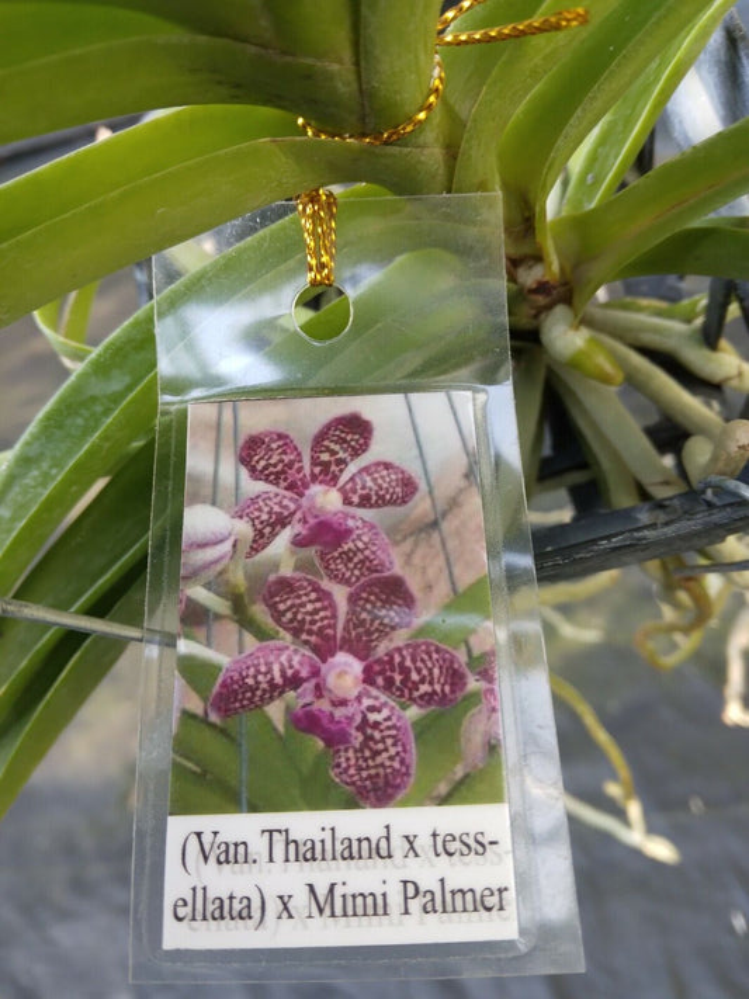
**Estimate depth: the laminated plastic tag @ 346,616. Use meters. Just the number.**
0.170

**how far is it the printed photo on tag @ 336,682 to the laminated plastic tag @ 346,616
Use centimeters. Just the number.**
0.9

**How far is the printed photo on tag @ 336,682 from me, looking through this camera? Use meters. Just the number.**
0.167

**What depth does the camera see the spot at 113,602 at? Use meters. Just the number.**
0.214

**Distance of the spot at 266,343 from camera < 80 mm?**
No.

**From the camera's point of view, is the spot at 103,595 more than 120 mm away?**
Yes.

